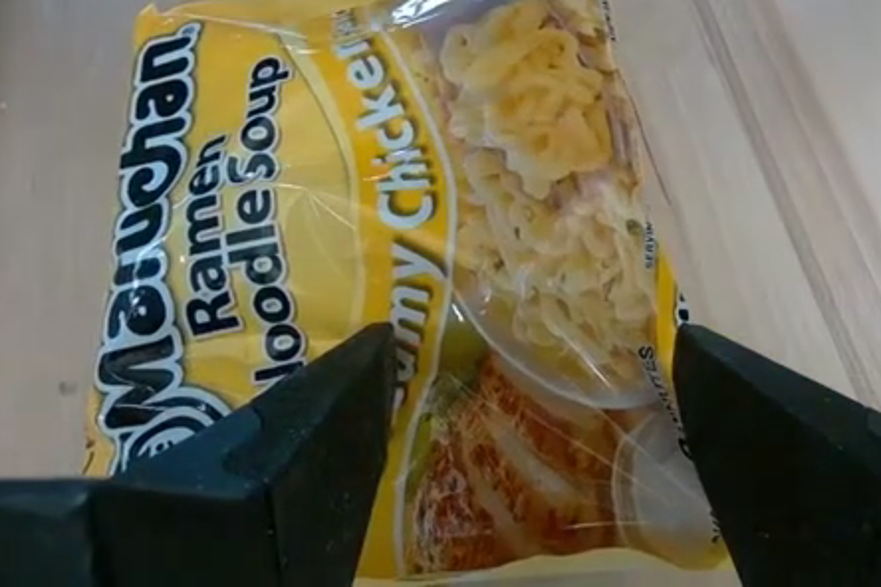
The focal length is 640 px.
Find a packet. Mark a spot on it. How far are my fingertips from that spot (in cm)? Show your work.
Where the fingertips would meet: at (531, 349), depth ≈ 11.0 cm
Packet: at (379, 173), depth ≈ 11.6 cm
Forward = object depth − fingertip depth = 11.6 − 11.0 = 0.6 cm
Right of the fingertips ≈ -2.7 cm
Down from the fingertips ≈ -3.0 cm
Straight-line distance = √(forward² + right² + down²) = √(0.6² + (-2.7)² + (-3.0)²) = 4.1 cm
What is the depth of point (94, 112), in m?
0.16
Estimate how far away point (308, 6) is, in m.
0.14
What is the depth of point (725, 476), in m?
0.09
